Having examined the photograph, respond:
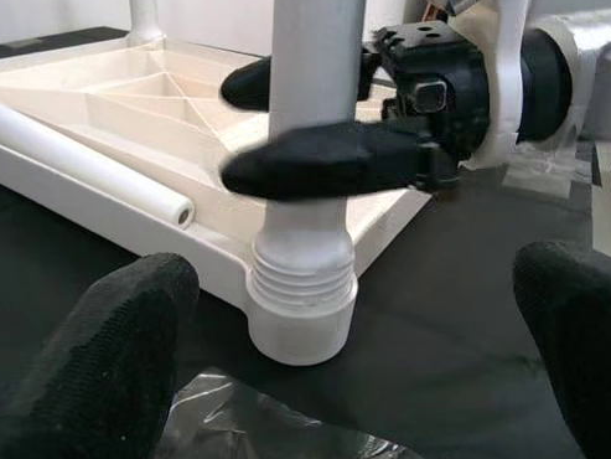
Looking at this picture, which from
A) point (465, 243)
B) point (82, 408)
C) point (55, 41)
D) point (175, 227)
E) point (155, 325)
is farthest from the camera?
point (55, 41)

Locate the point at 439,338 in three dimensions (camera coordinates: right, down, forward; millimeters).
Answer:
(78, 63, 295)

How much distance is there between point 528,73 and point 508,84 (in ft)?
0.05

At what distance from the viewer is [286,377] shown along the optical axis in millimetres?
261

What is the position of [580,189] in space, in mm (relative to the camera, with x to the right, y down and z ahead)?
(265, -39, 477)

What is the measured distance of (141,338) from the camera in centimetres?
7.6

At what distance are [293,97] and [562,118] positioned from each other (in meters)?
0.11

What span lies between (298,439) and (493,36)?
0.623 ft

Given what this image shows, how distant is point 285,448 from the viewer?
9.00 inches

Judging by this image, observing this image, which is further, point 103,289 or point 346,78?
point 346,78

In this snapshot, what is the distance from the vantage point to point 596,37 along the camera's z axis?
19.1cm

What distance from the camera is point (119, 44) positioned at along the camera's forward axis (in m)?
0.63

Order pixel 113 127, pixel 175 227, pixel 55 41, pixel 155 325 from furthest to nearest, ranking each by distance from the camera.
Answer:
pixel 55 41, pixel 113 127, pixel 175 227, pixel 155 325

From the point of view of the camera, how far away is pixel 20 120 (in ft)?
1.20

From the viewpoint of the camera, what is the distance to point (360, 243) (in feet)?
1.00

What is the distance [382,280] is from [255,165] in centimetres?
16.5

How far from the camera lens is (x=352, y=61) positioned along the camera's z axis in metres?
0.20

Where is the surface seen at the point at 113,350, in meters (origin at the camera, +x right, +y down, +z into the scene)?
(-0.026, 0.016, 0.069)

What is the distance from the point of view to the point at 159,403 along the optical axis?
0.08m

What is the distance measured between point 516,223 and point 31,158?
1.223ft

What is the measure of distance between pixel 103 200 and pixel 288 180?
16.6 centimetres

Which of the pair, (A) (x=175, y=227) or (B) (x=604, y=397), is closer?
(B) (x=604, y=397)

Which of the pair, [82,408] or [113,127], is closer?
[82,408]
